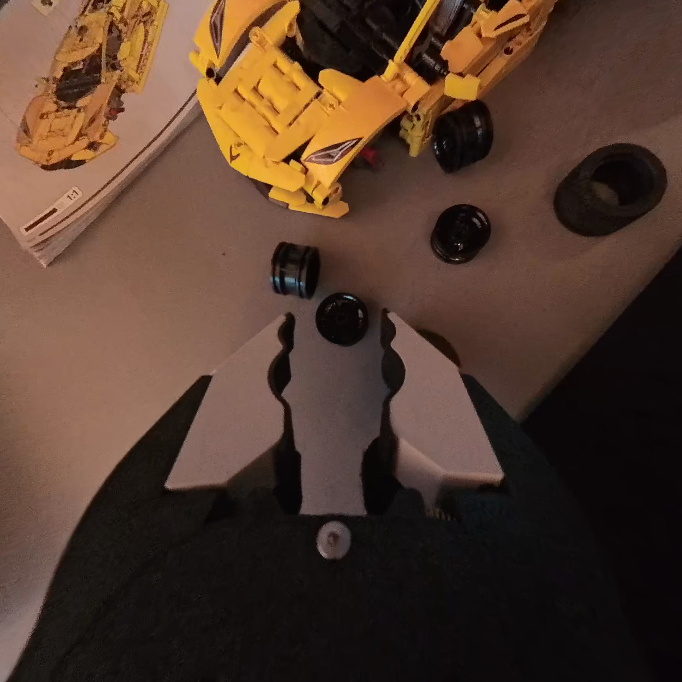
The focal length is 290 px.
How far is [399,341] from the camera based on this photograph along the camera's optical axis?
0.360 ft

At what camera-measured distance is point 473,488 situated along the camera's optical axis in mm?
62

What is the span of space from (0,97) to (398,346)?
353mm

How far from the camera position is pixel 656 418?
0.136 meters

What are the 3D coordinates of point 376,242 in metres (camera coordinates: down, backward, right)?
(-0.063, -0.182, 0.022)

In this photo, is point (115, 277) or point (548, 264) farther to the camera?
point (115, 277)

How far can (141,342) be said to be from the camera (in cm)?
18.9

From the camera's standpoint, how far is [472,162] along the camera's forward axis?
6.68 inches

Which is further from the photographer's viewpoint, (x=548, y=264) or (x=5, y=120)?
(x=5, y=120)

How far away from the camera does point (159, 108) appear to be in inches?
7.96

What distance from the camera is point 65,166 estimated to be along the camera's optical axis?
20.4cm

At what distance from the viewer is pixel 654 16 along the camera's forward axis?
0.590 feet

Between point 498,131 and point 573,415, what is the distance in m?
0.175

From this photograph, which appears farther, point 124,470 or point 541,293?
point 541,293

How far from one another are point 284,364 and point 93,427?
0.169m

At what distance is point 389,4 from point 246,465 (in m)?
0.232

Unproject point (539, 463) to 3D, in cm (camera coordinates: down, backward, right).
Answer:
(2.9, -6.7, 4.6)

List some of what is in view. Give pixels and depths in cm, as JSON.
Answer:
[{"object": "black tire", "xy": [611, 190], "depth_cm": 17.0}]
